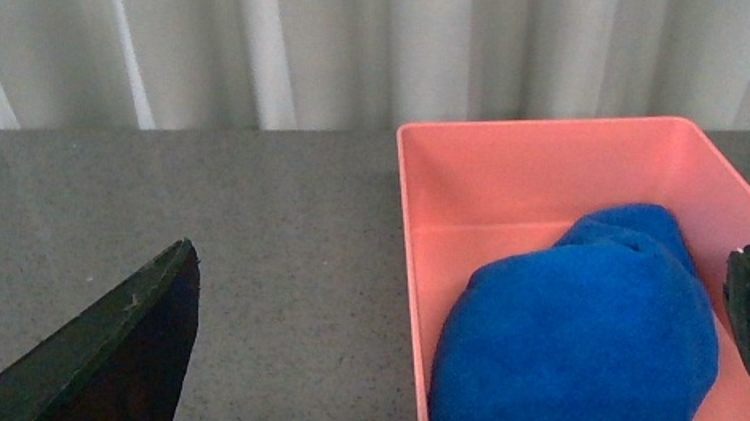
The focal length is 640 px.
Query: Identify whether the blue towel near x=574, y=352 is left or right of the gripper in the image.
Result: Right!
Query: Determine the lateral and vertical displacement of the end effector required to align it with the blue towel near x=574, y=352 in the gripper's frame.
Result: The gripper should go 3.4 in to the right and 8.4 in down.
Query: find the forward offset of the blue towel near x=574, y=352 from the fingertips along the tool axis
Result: 6.4 in ahead.
